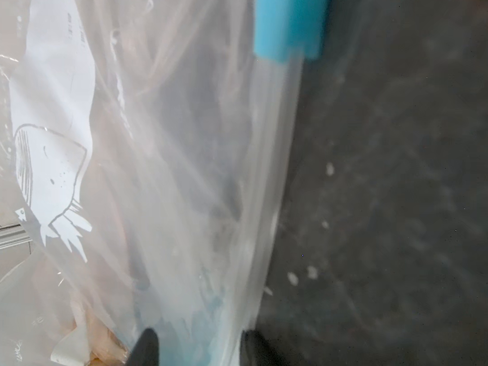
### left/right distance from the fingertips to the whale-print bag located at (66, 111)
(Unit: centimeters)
7.7 cm left to line up with the whale-print bag located at (66, 111).

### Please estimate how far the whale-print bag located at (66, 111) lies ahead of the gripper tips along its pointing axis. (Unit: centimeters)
Estimated 10.1 cm.

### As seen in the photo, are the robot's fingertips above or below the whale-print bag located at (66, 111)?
In the photo, the robot's fingertips are below the whale-print bag located at (66, 111).

